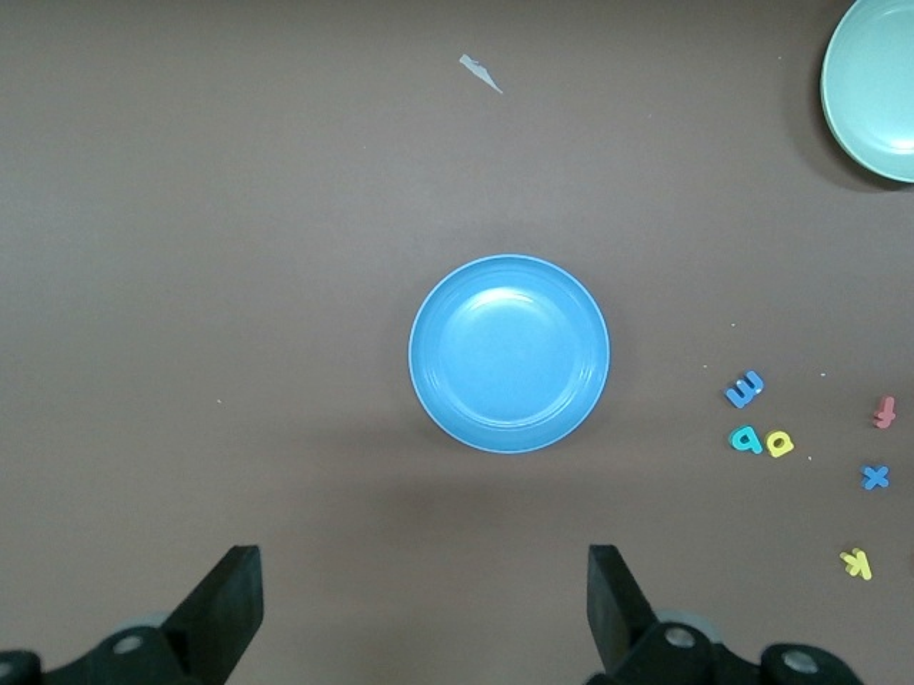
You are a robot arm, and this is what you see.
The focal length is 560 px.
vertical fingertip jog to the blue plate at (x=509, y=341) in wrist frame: up: 3.4 cm
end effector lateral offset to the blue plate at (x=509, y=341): right: 5.8 cm
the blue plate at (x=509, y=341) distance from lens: 56.1 cm
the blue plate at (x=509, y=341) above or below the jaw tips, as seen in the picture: above
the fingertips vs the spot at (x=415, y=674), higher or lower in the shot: higher
